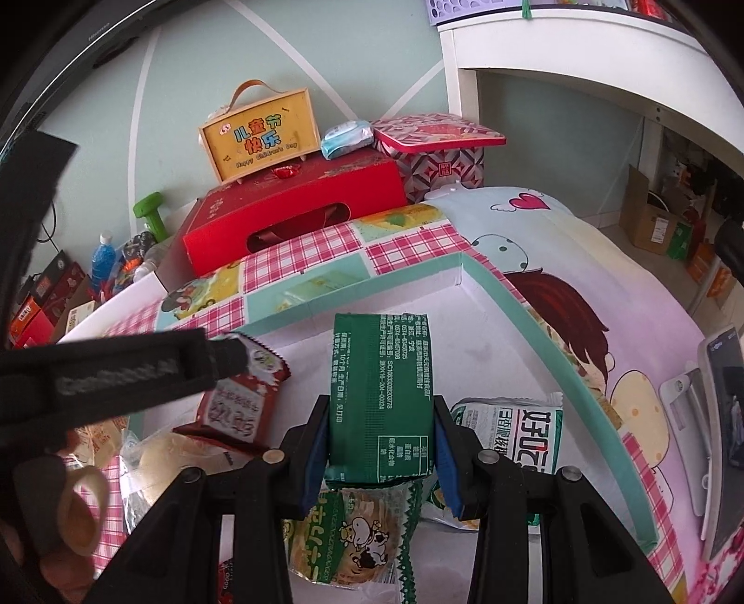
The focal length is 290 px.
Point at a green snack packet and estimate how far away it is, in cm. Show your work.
Position in the image: (381, 370)
Endpoints: (331, 399), (432, 399)
Size in the image = 432 - 331 = 101 px
Actual size ~ 3.8 cm
Depth = focal length * actual size / size in the image = 290 * 3.8 / 101 = 10.9 cm
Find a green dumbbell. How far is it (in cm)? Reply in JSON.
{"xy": [145, 208], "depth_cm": 40.6}
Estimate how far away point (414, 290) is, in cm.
21.2
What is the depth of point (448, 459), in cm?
8.2
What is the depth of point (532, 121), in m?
0.576
